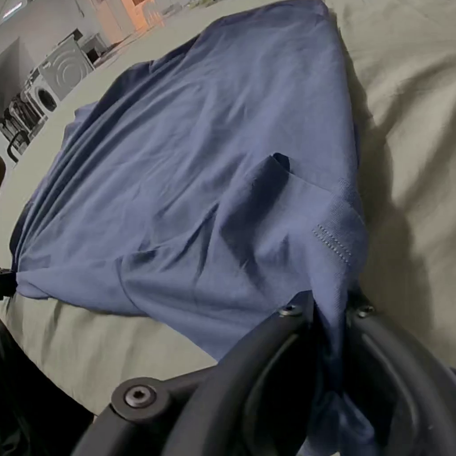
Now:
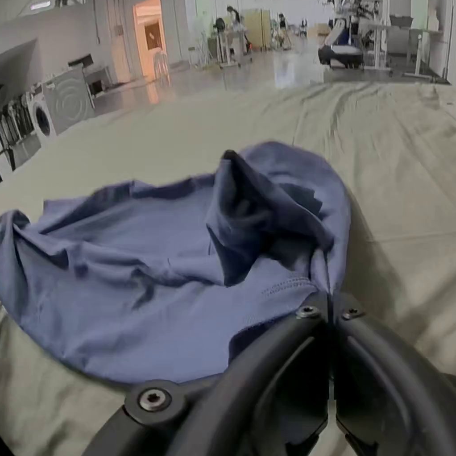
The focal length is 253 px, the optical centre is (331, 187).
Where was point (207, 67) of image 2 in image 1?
[200, 3]
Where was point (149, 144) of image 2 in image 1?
[154, 53]
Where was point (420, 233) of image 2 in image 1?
[406, 41]
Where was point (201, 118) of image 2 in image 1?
[200, 22]
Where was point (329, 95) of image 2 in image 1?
out of view
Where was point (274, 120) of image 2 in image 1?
[268, 4]
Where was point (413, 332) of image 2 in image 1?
[402, 97]
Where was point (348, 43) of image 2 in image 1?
out of view
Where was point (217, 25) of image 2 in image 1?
out of view
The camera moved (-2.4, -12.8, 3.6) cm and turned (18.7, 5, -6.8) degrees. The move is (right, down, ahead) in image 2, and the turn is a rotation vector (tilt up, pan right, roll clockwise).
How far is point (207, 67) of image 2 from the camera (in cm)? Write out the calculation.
Match in image 1: (200, 3)
Lens distortion: too large to triangulate
Estimated depth ≈ 498.4 cm
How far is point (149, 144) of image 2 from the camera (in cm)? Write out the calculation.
Match in image 1: (154, 53)
Lens distortion: too large to triangulate
Estimated depth ≈ 52.1 cm
